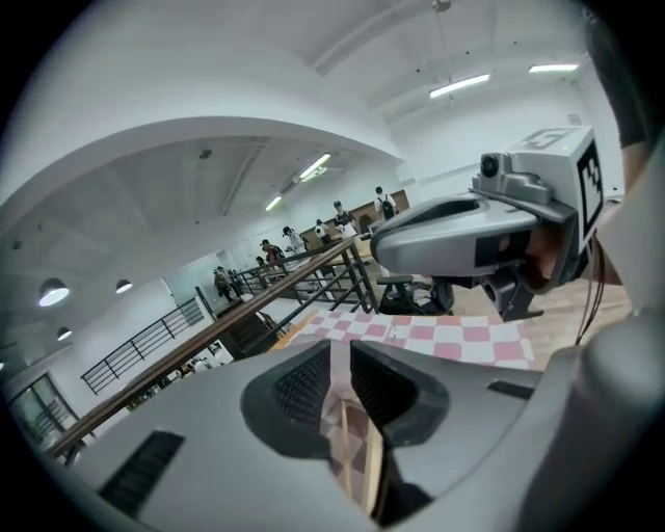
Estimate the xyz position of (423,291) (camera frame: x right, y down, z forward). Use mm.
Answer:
(691, 211, 1143)

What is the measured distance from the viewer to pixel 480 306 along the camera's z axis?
4.267 ft

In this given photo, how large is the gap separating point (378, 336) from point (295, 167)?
17.338 ft

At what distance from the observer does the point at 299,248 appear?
12.616ft

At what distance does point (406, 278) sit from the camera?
3.258 feet

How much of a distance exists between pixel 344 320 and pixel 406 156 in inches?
187.66

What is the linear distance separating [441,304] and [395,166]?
439.5 centimetres

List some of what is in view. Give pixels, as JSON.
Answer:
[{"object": "hanger", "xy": [373, 466]}]

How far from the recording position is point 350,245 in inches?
61.35

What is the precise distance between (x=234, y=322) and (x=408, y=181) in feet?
16.385

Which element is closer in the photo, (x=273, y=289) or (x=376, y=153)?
(x=273, y=289)

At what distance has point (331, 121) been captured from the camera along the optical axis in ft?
4.975

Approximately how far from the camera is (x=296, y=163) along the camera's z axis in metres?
4.161

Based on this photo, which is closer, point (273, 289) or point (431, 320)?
point (431, 320)

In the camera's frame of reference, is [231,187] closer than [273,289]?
No

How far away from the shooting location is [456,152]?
2.878m

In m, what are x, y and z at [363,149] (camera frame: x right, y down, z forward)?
(0.438, -1.874, 2.189)

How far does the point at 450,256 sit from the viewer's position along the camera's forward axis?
82mm
